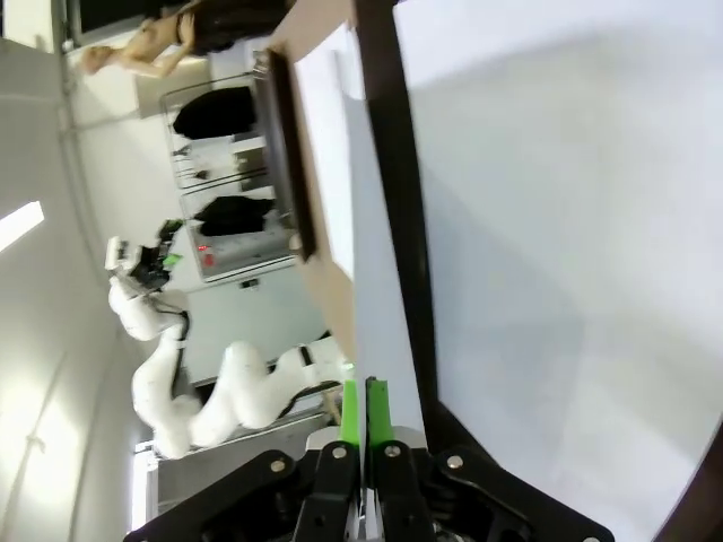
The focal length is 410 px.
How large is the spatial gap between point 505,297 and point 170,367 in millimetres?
1057

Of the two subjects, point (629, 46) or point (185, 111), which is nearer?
point (629, 46)

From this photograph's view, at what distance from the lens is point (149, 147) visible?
3.598 metres

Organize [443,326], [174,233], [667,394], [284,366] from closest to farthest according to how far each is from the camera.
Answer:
[667,394] < [443,326] < [174,233] < [284,366]

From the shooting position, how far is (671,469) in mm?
110

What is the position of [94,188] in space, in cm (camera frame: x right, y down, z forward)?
(-282.7, -97.0, 356.3)

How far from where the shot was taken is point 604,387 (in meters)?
0.144

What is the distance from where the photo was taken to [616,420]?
5.49 inches

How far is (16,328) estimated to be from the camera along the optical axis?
196.7 cm

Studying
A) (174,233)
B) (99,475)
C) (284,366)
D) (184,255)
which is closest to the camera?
(174,233)

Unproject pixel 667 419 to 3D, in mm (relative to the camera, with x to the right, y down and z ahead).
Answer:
(110, 50, 112)

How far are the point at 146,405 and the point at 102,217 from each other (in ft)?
11.920

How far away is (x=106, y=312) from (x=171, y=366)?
3.429 meters

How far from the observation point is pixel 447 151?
0.218 meters

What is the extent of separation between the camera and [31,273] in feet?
7.607

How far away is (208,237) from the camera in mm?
4255

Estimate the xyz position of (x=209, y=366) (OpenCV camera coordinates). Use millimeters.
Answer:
(-1930, 1084, 4807)

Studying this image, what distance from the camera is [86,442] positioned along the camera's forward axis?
8.091 feet

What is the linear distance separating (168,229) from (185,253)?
3747mm

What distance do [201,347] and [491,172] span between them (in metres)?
5.005

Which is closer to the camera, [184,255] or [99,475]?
[99,475]

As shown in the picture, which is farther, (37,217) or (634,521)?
(37,217)
